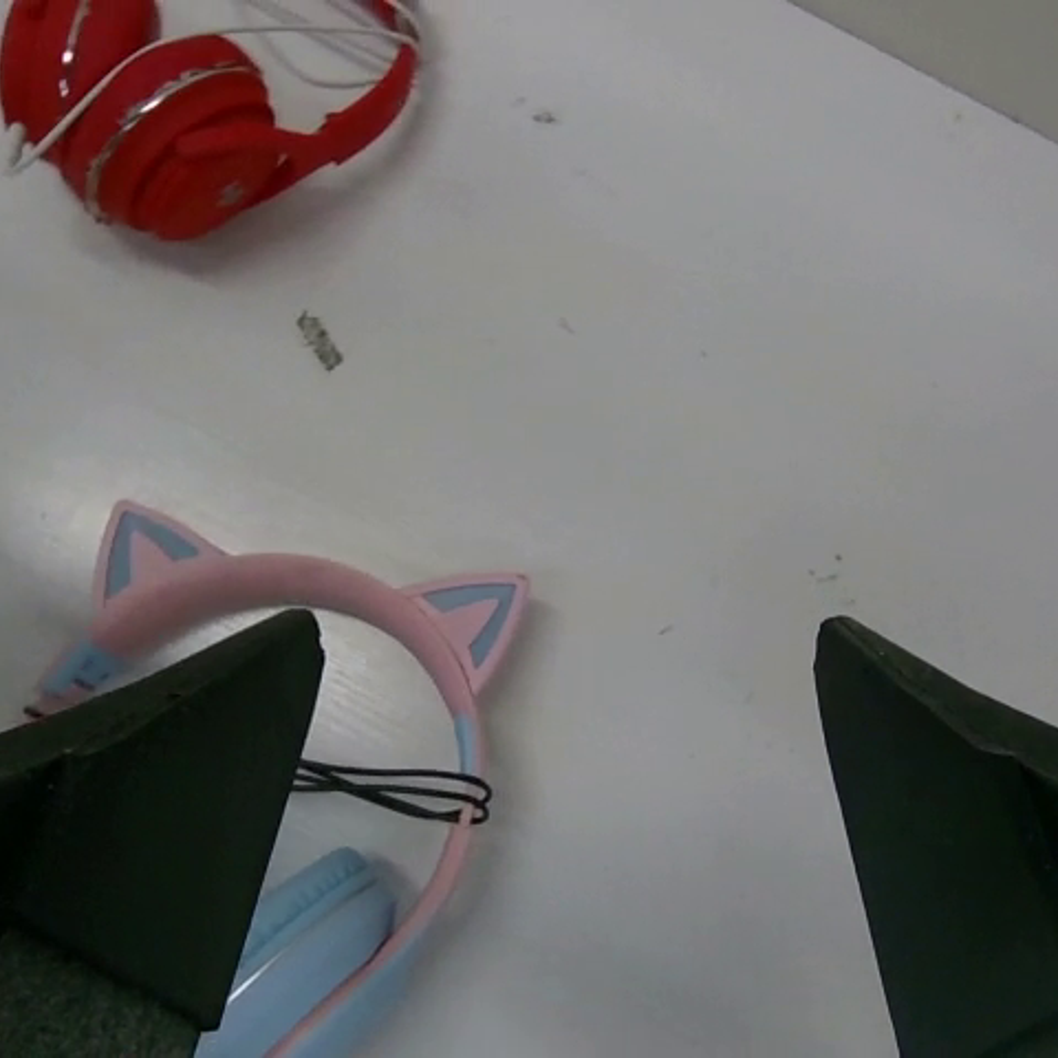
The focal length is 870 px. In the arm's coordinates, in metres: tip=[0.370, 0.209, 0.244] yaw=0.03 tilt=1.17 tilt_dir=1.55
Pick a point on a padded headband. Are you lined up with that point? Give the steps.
Padded headband: at (164, 583)
Going straight down, the gripper lands at: (521, 724)
Offset right in the image ≈ -0.142 m
Offset up in the image ≈ 0.049 m
Image right, in the arm's axes = (cos(yaw), sin(yaw)) = (cos(0.03), sin(0.03)) = (1.000, 0.030)
Image up, in the arm's axes = (-sin(yaw), cos(yaw)) = (-0.030, 1.000)
Move = offset right * image right + offset up * image up = -0.142 * (1.000, 0.030) + 0.049 * (-0.030, 1.000) = (-0.143, 0.045) m
Goal = tip + move = (0.370, 0.209) + (-0.143, 0.045) = (0.227, 0.254) m
Length of the move = sqrt((-0.143)^2 + 0.045^2) = 0.150 m
Lined up (within 0.02 m)? 0.150 >= 0.02, so no
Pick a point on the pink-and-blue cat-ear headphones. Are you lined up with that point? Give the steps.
Pink-and-blue cat-ear headphones: at (325, 959)
Going straight down, the gripper lands at: (521, 724)
Offset right in the image ≈ -0.061 m
Offset up in the image ≈ -0.078 m
Image right, in the arm's axes = (cos(yaw), sin(yaw)) = (cos(0.03), sin(0.03)) = (1.000, 0.030)
Image up, in the arm's axes = (-sin(yaw), cos(yaw)) = (-0.030, 1.000)
Move = offset right * image right + offset up * image up = -0.061 * (1.000, 0.030) + (-0.078) * (-0.030, 1.000) = (-0.059, -0.080) m
Goal = tip + move = (0.370, 0.209) + (-0.059, -0.080) = (0.311, 0.129) m
Length of the move = sqrt((-0.059)^2 + (-0.080)^2) = 0.099 m
Lined up (within 0.02 m)? 0.099 >= 0.02, so no
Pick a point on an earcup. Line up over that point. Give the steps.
Earcup: at (197, 82)
Going straight down, the gripper lands at: (521, 724)
Offset right in the image ≈ -0.139 m
Offset up in the image ≈ 0.239 m
Image right, in the arm's axes = (cos(yaw), sin(yaw)) = (cos(0.03), sin(0.03)) = (1.000, 0.030)
Image up, in the arm's axes = (-sin(yaw), cos(yaw)) = (-0.030, 1.000)
Move = offset right * image right + offset up * image up = -0.139 * (1.000, 0.030) + 0.239 * (-0.030, 1.000) = (-0.146, 0.235) m
Goal = tip + move = (0.370, 0.209) + (-0.146, 0.235) = (0.224, 0.444) m
Length of the move = sqrt((-0.146)^2 + 0.235^2) = 0.277 m
Already lined up (within 0.02 m)? 0.277 >= 0.02, so no
